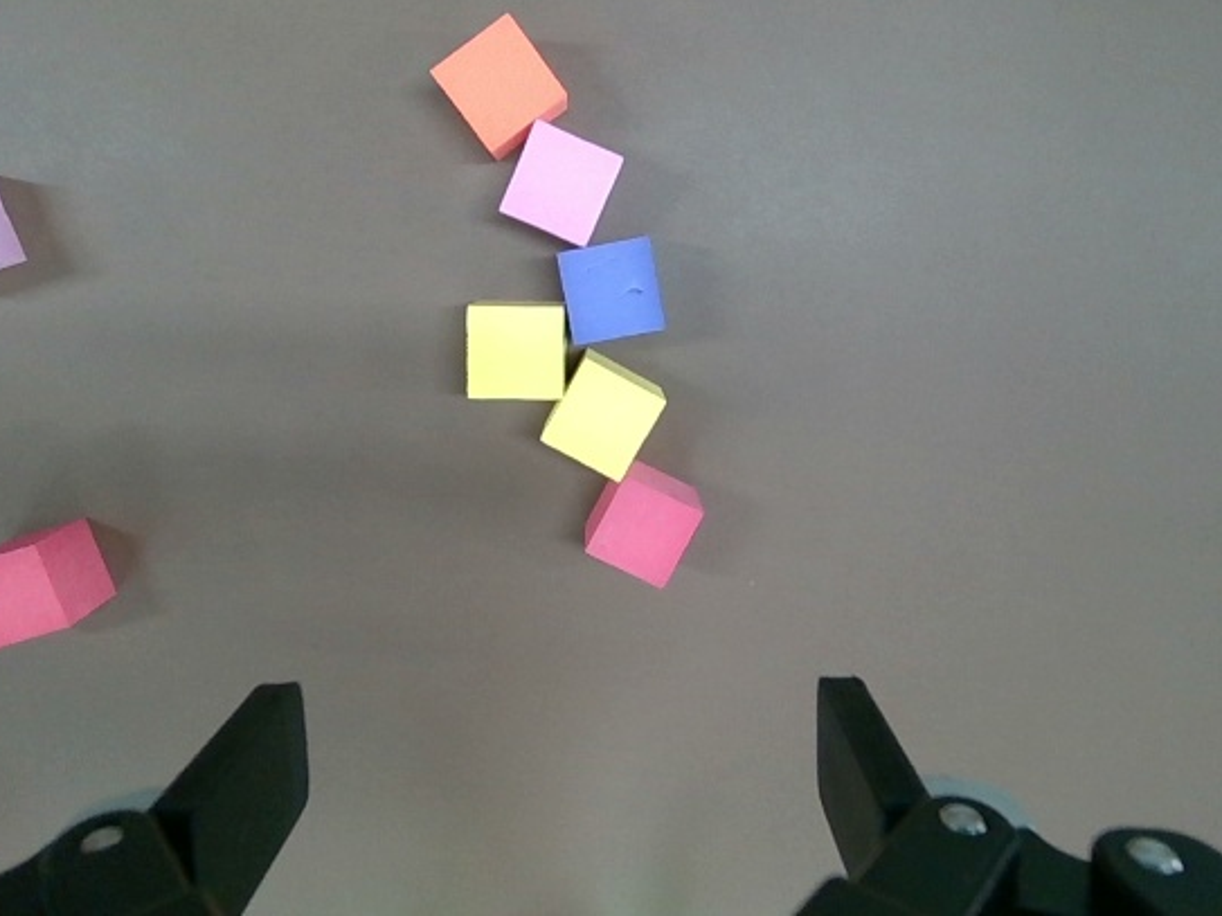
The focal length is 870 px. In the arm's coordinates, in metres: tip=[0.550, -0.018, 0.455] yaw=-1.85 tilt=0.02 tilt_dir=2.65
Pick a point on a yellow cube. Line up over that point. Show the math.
Yellow cube: pixel (606, 410)
Going straight down, the gripper lands at: (600, 387)
Error right in the image ≈ 0.003 m
Error up in the image ≈ -0.016 m
Image right, in the arm's axes = (cos(yaw), sin(yaw)) = (cos(-1.85), sin(-1.85)) = (-0.276, -0.961)
Image up, in the arm's axes = (-sin(yaw), cos(yaw)) = (0.961, -0.276)
Move = error right * image right + error up * image up = 0.003 * (-0.276, -0.961) + (-0.016) * (0.961, -0.276) = (-0.016, 0.002) m
Target = tip + move = (0.550, -0.018) + (-0.016, 0.002) = (0.534, -0.016) m
Distance to move = sqrt((-0.016)^2 + 0.002^2) = 0.016 m
Lined up before moving (within 0.02 m)? 0.016 < 0.02, so yes
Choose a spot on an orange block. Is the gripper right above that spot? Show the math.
Orange block: pixel (496, 77)
Going straight down, the gripper lands at: (600, 387)
Error right in the image ≈ -0.059 m
Error up in the image ≈ 0.191 m
Image right, in the arm's axes = (cos(yaw), sin(yaw)) = (cos(-1.85), sin(-1.85)) = (-0.276, -0.961)
Image up, in the arm's axes = (-sin(yaw), cos(yaw)) = (0.961, -0.276)
Move = error right * image right + error up * image up = -0.059 * (-0.276, -0.961) + 0.191 * (0.961, -0.276) = (0.200, 0.004) m
Target = tip + move = (0.550, -0.018) + (0.200, 0.004) = (0.750, -0.014) m
Distance to move = sqrt(0.200^2 + 0.004^2) = 0.200 m
Lined up (within 0.02 m)? 0.200 >= 0.02, so no
